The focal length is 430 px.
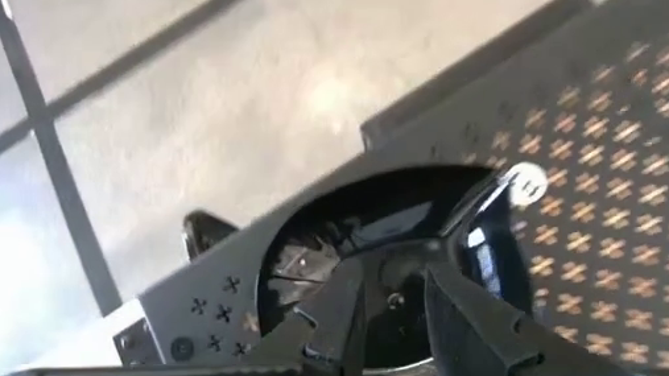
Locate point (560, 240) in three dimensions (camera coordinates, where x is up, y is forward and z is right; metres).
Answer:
(-0.019, 0.148, 0.082)

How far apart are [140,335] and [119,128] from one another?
1300 mm

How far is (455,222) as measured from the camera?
14.8cm

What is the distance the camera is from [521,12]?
124.5 cm

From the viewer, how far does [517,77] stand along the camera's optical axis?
16.8 centimetres

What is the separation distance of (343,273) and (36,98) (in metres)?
1.822

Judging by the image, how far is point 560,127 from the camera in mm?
159

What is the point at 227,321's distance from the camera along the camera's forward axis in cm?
16.9

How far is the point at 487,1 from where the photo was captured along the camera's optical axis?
127.9cm

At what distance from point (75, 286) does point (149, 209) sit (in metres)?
0.318

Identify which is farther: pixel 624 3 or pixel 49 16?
pixel 49 16

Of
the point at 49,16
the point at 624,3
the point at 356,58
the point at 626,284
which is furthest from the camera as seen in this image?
the point at 49,16

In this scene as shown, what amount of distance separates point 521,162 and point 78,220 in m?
1.503

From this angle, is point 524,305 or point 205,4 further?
point 205,4

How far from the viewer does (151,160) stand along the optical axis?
1381 mm

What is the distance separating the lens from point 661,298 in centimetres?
13.6

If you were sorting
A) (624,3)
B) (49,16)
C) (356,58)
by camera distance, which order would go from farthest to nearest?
(49,16)
(356,58)
(624,3)

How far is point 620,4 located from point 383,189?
12.3 cm

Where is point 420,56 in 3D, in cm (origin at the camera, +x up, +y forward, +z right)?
(39.4, 127.9, 25.9)

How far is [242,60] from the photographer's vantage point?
4.641ft

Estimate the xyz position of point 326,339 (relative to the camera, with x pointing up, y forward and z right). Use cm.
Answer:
(-2.3, 6.5, -0.1)

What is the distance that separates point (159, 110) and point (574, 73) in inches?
56.79

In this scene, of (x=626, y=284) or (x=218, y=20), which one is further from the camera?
(x=218, y=20)
